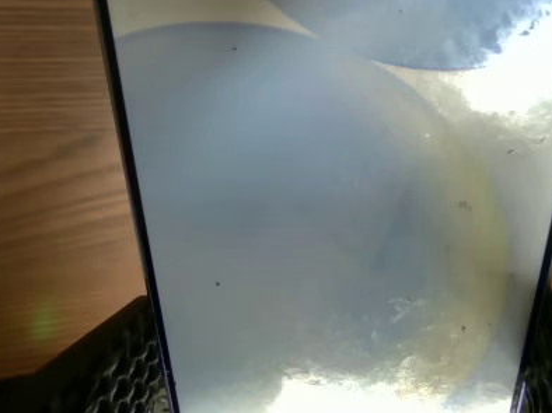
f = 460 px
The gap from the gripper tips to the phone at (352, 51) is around 5.7cm.
